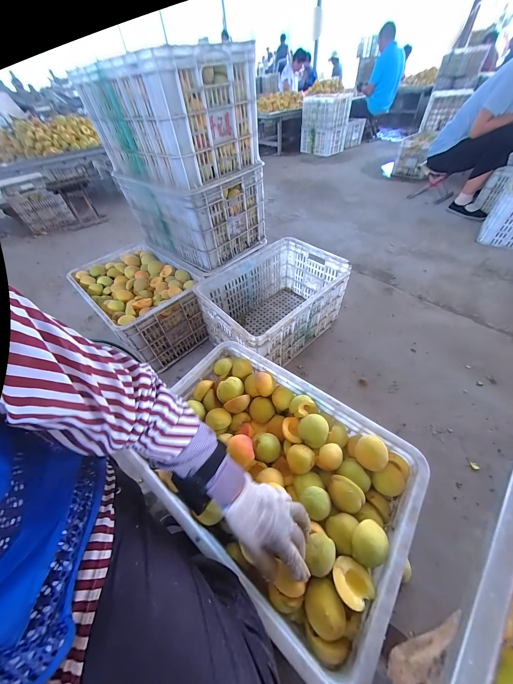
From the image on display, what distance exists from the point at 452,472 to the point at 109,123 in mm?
1563

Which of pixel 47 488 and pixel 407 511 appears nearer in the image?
pixel 47 488

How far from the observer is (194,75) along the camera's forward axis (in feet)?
2.180

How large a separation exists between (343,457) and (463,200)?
237.1 cm

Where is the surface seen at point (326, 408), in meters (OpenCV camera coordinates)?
(0.164, 0.157, 0.537)

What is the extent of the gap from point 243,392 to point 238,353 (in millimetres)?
125

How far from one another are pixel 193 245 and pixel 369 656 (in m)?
1.036

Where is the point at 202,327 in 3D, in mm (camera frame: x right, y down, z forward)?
(-238, -63, 1008)

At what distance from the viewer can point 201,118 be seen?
0.677m

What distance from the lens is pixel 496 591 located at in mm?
203

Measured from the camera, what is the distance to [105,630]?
22.5 cm

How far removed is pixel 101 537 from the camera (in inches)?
10.93

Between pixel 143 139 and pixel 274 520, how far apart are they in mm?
1058

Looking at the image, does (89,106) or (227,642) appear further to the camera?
(89,106)

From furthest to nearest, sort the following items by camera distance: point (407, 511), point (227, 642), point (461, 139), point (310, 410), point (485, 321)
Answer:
1. point (461, 139)
2. point (485, 321)
3. point (310, 410)
4. point (407, 511)
5. point (227, 642)

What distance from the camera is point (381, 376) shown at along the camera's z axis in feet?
2.830

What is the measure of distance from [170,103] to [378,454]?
976mm

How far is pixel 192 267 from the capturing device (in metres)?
0.941

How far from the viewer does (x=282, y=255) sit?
1.112m

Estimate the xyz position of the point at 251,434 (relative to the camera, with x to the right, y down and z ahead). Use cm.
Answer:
(-1.3, 21.4, 53.2)

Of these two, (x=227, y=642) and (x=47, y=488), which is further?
(x=47, y=488)

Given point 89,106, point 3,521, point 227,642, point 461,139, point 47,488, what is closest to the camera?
point 3,521

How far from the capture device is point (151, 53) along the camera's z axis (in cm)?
55.1
